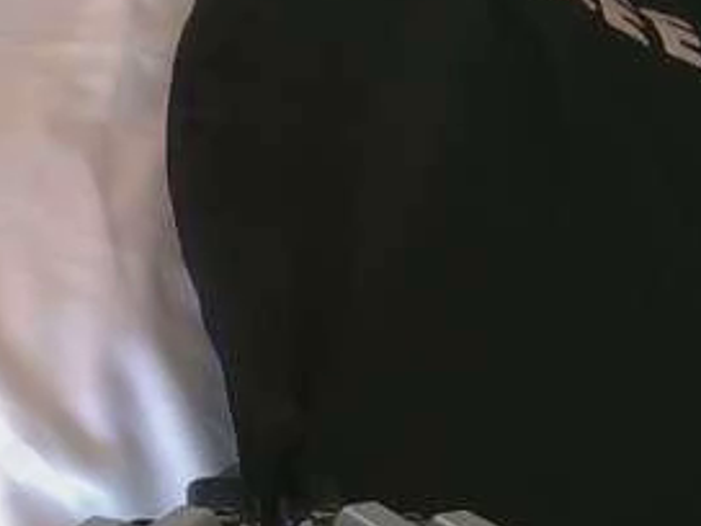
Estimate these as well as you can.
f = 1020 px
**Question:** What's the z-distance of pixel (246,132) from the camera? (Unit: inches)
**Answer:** The depth is 13.9 in.

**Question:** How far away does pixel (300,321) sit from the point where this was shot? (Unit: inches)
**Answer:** Depth: 12.1 in.

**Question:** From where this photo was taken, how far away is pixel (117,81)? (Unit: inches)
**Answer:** Pixel (117,81) sits about 14.0 in away.

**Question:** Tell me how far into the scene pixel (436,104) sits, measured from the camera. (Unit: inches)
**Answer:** About 16.4 in.

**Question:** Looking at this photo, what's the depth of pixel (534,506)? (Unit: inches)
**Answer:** The depth is 12.1 in.

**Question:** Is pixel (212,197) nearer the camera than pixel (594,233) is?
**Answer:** yes

